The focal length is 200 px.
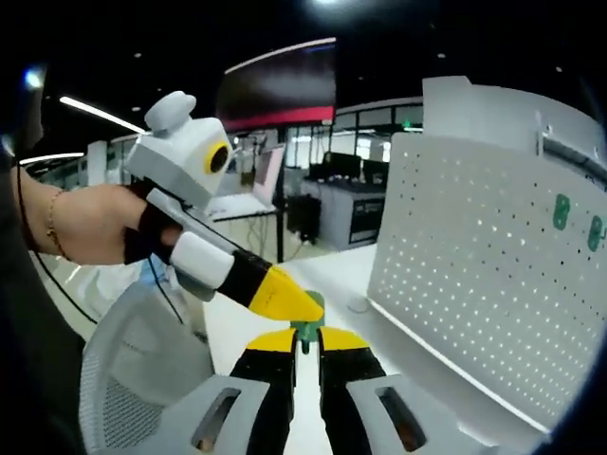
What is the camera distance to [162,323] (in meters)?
0.217

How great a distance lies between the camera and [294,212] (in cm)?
279.8

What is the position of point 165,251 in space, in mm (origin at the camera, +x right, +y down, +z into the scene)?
(-80, 9, 93)

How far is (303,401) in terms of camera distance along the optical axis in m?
0.216

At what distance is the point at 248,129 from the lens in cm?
69.1

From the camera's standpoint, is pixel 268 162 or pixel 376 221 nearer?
pixel 268 162

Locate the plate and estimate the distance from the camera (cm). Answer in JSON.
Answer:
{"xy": [474, 247], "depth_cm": 21.9}

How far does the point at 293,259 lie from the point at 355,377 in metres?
2.274

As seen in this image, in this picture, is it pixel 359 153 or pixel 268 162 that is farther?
pixel 359 153

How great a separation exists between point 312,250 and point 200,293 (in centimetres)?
245.1

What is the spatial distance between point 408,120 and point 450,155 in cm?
390.6

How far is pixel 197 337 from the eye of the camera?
0.287 metres

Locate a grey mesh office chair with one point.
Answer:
[133,370]

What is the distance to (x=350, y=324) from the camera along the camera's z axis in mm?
377

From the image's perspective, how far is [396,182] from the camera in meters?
0.337

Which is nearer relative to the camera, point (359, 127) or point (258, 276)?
point (258, 276)

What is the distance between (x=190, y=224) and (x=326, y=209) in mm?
2626

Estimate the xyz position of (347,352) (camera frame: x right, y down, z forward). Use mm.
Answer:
(18, 52, 76)

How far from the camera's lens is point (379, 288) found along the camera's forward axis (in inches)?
16.09
